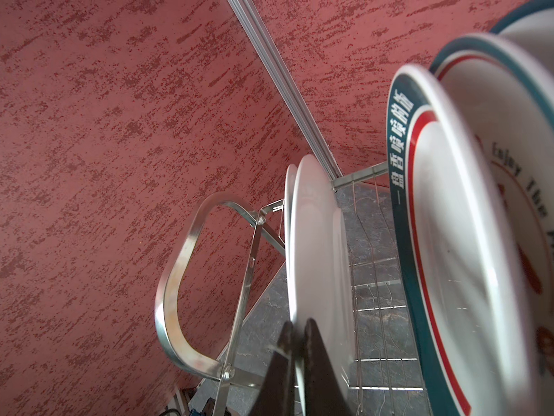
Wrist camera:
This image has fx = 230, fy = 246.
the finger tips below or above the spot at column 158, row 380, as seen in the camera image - above
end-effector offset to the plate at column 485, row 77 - right by 2.8 in, up by 3.4 in, forward by 1.4 in
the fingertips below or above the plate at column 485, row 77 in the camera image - below
